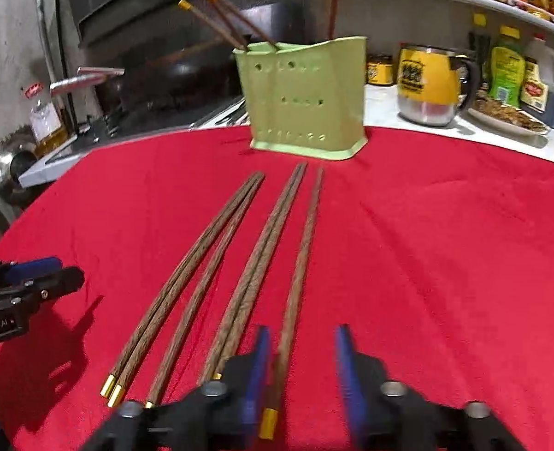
the yellow mug @ 430,82 depth (from camera): 33.6 cm.
the white kitchen counter @ 460,129 depth (from camera): 37.9 cm.
the spot at 255,100 depth (from camera): 31.9 cm.
the spot at 477,310 depth (from camera): 13.5 cm.
